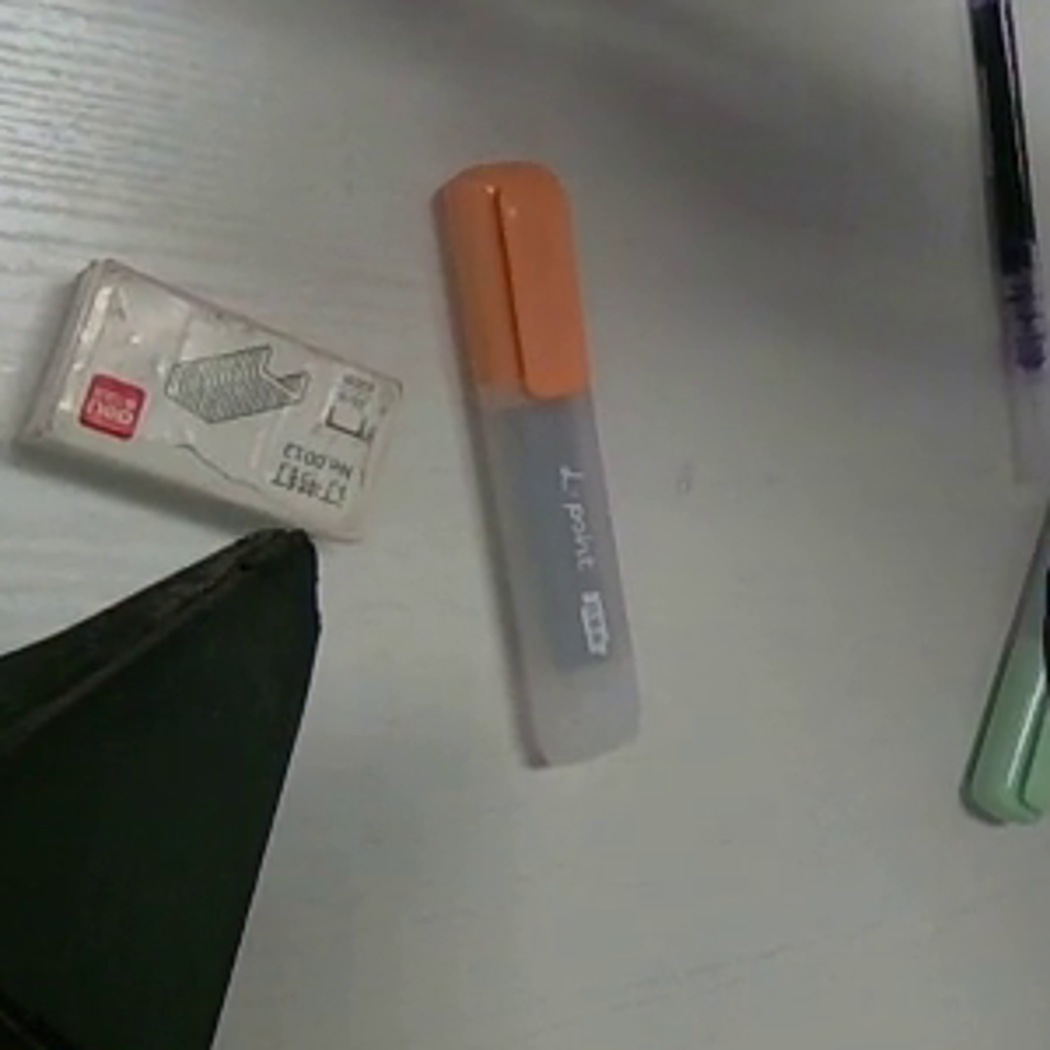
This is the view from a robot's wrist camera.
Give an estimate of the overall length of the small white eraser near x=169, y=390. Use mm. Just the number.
54
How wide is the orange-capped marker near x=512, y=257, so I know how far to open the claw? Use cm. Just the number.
2.2
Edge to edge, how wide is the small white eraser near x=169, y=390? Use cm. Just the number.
2.9
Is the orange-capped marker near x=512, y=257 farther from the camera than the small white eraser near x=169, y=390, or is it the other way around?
orange-capped marker
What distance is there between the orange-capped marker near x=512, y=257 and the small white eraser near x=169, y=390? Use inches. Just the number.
2.7
